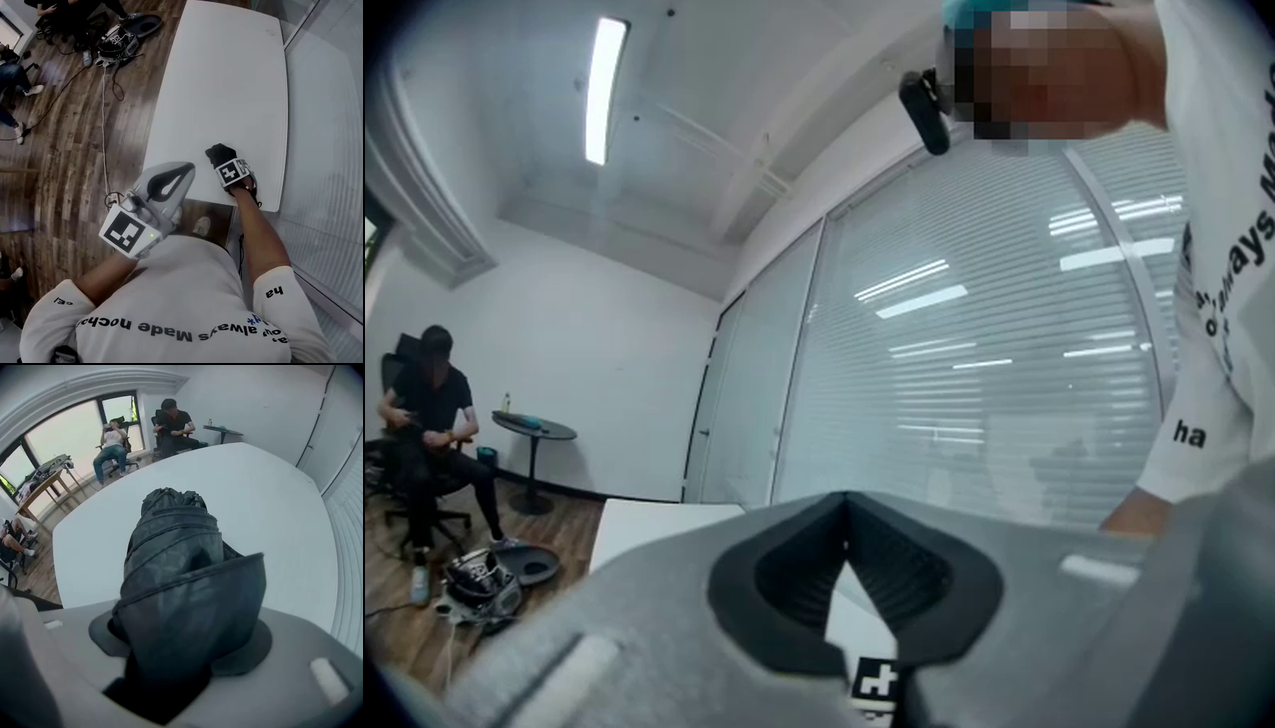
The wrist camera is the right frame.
(1) Next, the distance between the spot at 857,247 and the spot at 750,176. (in centimeters) Return JSON.
Solution: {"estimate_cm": 200.9}
(2) How far away from the viewer does the spot at 737,493 sit? (in centimeters) Return JSON.
Solution: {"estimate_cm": 114.9}
(3) Of the spot at 917,427 and the spot at 750,176, is the latter farther from the camera? Return JSON.
Solution: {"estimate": true}
(4) What's the distance from my viewpoint to the spot at 1052,386? (in centimeters) Return JSON.
Solution: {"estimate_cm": 34.1}
(5) Estimate the real-world distance between the spot at 926,296 and the spot at 917,427. (in centimeters) Return JSON.
Solution: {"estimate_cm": 36.7}
(6) Tell me the distance from the viewpoint to the spot at 857,247. (in centimeters) Return JSON.
Solution: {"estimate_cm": 99.9}
(7) The spot at 697,205 from the spot at 737,493, distance? (in centimeters) Return JSON.
Solution: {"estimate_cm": 328.0}
